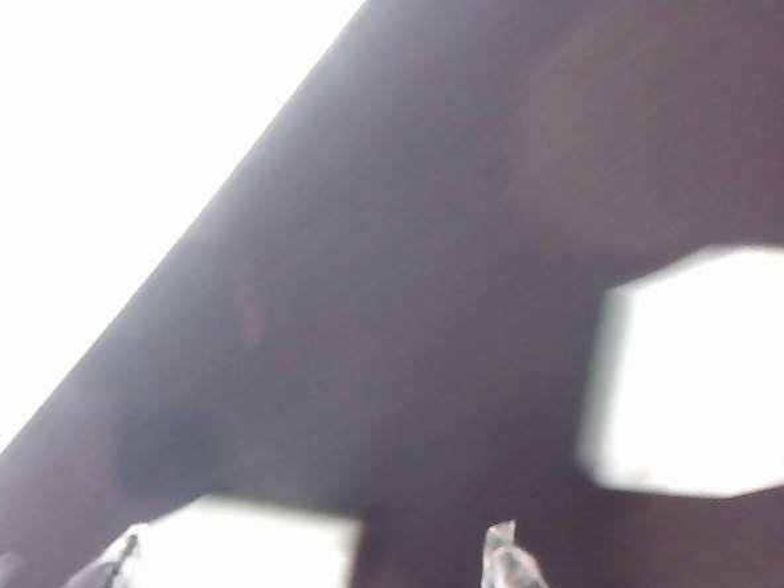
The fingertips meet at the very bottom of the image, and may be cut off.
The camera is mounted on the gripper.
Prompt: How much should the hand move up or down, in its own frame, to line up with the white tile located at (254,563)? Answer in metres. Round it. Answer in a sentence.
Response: For the arm to point straight at the white tile located at (254,563), its up/down shift in the gripper's frame is 0.06 meters down.

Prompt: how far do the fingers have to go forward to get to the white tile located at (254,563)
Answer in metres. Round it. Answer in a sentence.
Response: The white tile located at (254,563) lies ahead of the gripper tips, along the gripper axis, by 0.04 meters.

